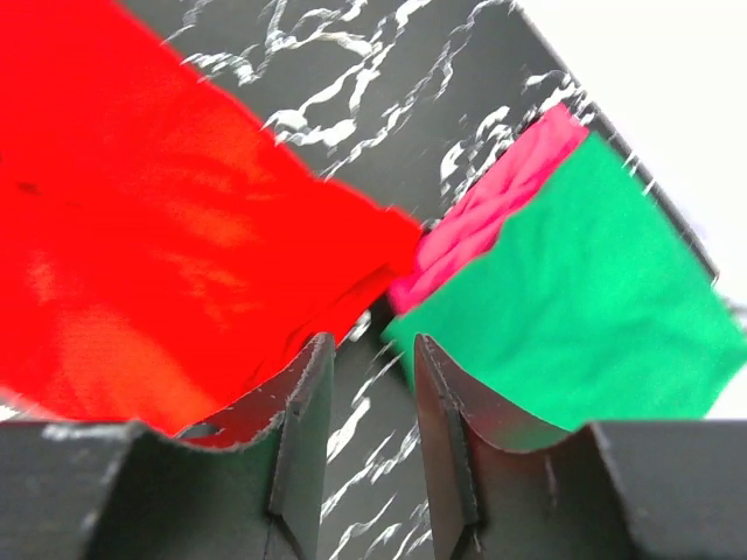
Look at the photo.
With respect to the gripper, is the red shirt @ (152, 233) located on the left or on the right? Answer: left
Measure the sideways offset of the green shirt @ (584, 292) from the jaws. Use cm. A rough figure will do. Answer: right: 15
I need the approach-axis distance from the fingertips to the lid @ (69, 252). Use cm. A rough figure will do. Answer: Not in the image.
